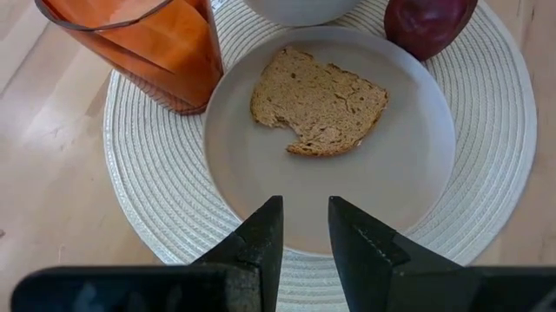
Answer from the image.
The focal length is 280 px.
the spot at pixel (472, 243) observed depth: 19.5 centimeters
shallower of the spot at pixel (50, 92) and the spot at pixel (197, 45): the spot at pixel (197, 45)
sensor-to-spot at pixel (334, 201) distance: 10.1 centimeters
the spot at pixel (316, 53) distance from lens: 24.1 centimeters
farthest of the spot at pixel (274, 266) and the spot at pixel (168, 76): the spot at pixel (168, 76)
